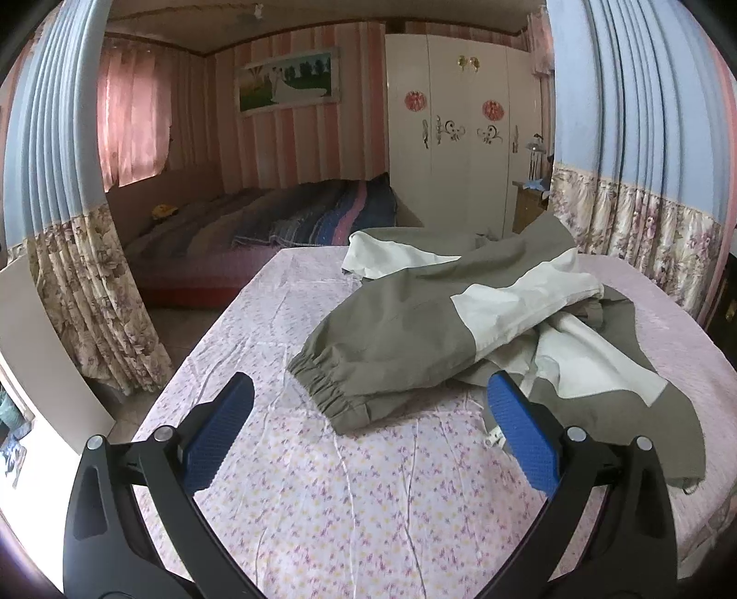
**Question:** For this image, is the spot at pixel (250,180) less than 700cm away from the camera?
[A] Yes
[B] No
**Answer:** A

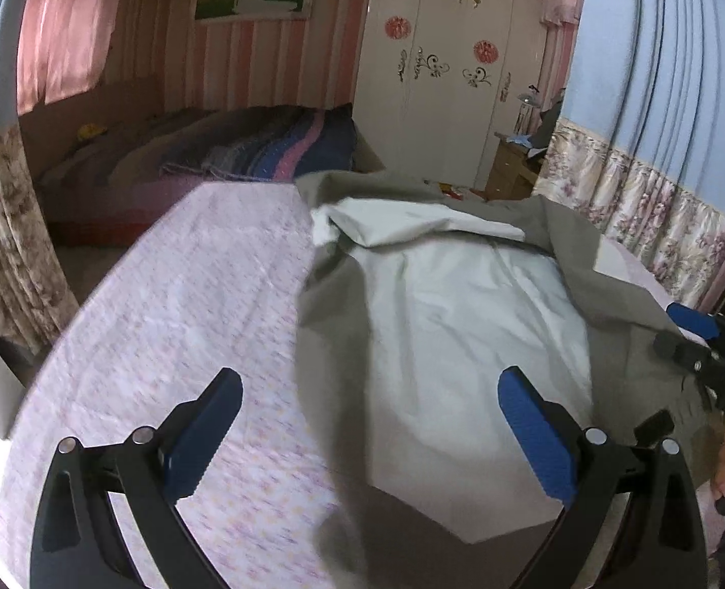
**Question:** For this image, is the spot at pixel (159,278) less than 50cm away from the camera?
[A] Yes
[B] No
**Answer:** A

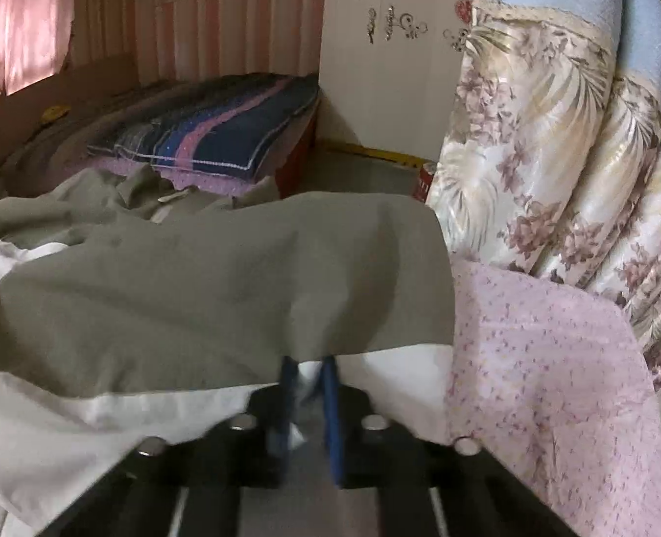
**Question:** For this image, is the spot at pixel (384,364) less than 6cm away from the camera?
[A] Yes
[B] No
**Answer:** B

